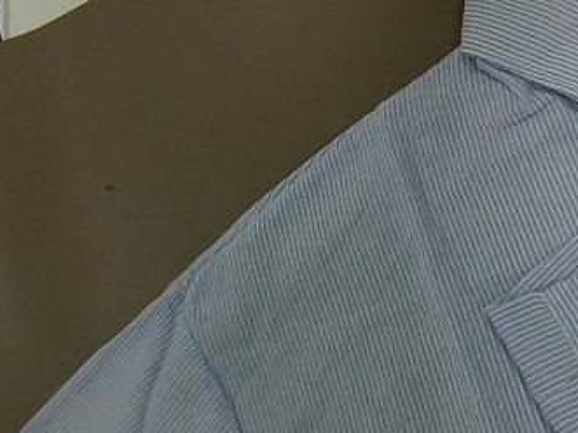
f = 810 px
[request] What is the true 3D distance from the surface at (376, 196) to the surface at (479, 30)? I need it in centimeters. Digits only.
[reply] 9.0
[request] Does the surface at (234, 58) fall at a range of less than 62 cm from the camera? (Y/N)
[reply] Y
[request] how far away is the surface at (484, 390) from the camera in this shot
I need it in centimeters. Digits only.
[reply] 33.2
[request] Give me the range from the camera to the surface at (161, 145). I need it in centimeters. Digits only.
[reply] 43.5
